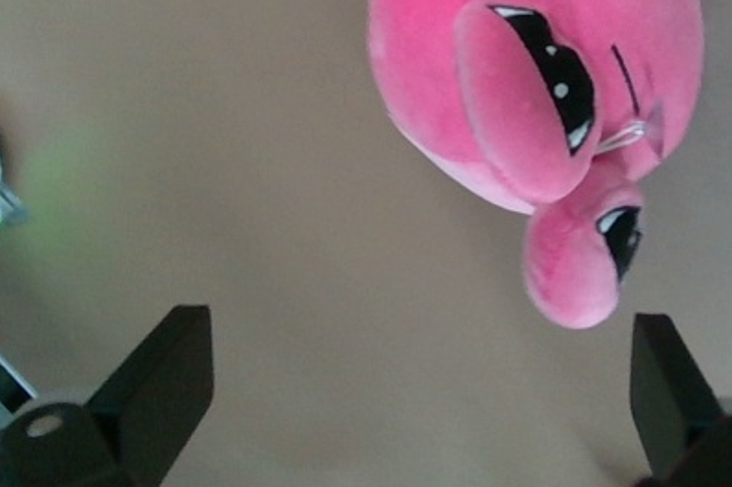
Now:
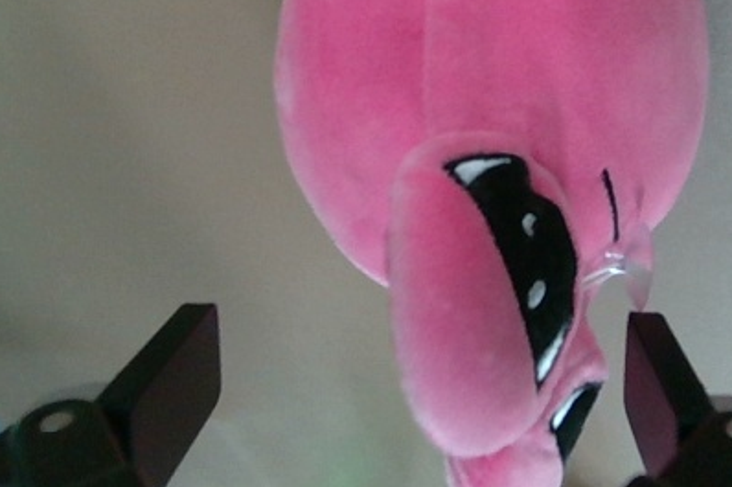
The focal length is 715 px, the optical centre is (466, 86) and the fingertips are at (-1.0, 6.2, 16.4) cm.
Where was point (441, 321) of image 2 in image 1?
[491, 81]
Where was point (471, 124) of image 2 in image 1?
out of view
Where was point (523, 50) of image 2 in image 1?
out of view
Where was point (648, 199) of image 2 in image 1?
[657, 78]
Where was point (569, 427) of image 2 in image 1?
[616, 238]
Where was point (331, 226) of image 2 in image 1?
[421, 132]
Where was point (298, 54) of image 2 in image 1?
[385, 8]
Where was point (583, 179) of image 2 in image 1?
[597, 49]
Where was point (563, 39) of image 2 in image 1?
out of view
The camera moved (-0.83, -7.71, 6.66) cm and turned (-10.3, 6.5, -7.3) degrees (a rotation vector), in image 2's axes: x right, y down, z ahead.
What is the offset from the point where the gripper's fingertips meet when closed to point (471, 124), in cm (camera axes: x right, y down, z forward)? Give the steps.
Same point in image 1: out of view, so can't triangulate
Depth by eye ≈ 16.0 cm
Right of the camera = (x − centre x) × depth / focal length = (471 − 466) × 16.0 / 715 = 0.1 cm
Down from the camera = (y − centre y) × depth / focal length = (124 − 86) × 16.0 / 715 = 0.9 cm
Offset = (right, down, depth) − fingertips = (0.1, 0.9, 16.0) − (-1.0, 6.2, 16.4) = (1.1, -5.3, -0.4) cm
Between the fingers? no
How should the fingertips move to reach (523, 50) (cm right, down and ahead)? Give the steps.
Same point in image 1: out of view, so can't triangulate
Depth by eye ≈ 16.7 cm
Right of the camera = (x − centre x) × depth / focal length = (523 − 466) × 16.7 / 715 = 1.3 cm
Down from the camera = (y − centre y) × depth / focal length = (50 − 86) × 16.7 / 715 = -0.8 cm
Offset = (right, down, depth) − fingertips = (1.3, -0.8, 16.7) − (-1.0, 6.2, 16.4) = (2.3, -7.0, 0.3) cm
Between the fingers? no
